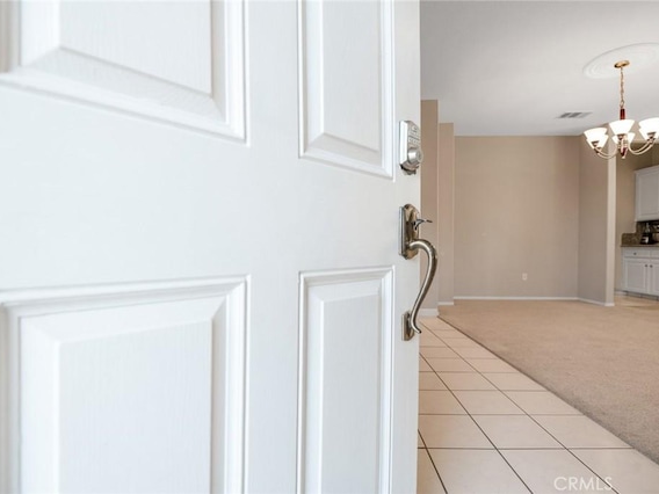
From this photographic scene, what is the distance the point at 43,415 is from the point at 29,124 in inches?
8.6

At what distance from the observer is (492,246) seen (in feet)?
21.3

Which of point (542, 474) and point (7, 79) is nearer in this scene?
point (7, 79)

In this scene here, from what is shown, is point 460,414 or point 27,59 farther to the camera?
point 460,414

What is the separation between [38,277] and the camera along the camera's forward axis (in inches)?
10.9

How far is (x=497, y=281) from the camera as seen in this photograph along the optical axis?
21.3 ft

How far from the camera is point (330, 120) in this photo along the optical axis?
531mm

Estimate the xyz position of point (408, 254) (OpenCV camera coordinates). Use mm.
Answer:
(144, 14, 691)

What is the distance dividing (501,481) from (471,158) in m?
5.85

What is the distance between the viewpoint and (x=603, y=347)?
3256 millimetres

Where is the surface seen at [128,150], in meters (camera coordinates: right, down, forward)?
(-0.17, -0.08, 0.33)

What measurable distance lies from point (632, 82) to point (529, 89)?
106cm

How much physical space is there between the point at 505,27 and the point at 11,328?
3.91 meters

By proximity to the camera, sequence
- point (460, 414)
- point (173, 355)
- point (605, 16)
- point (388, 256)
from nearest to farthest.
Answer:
point (173, 355), point (388, 256), point (460, 414), point (605, 16)

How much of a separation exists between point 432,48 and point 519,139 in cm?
358

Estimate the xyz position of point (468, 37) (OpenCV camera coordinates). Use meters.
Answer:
(1.23, -1.86, 3.39)

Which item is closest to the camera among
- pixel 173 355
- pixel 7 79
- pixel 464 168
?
pixel 7 79

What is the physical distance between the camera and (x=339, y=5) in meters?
0.55

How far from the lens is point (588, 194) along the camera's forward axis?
19.8ft

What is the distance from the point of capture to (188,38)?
0.38 metres

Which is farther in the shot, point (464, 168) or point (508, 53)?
point (464, 168)

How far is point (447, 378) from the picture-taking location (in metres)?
2.49

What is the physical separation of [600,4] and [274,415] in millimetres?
3868
